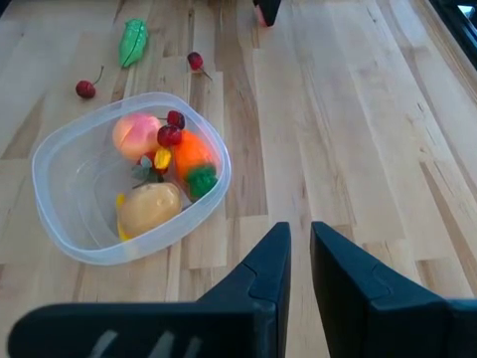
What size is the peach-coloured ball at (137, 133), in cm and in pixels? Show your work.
Actual span ≈ 5.0 cm
Opposite edges: (115, 145), (159, 123)
Span in pixels = sqrt((159 - 115)^2 + (145 - 123)^2) = 49 px
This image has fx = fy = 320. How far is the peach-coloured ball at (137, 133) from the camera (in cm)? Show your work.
Distance from the camera = focal length * actual span / span in pixels = 320 * 5.0 / 49 = 32.7 cm
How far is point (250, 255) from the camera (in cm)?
7.9
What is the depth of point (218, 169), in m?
0.34
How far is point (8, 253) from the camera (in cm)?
30.5
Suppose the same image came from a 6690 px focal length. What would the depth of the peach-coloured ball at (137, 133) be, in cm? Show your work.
Distance from the camera = focal length * actual span / span in pixels = 6690 * 5.0 / 49 = 682.7 cm
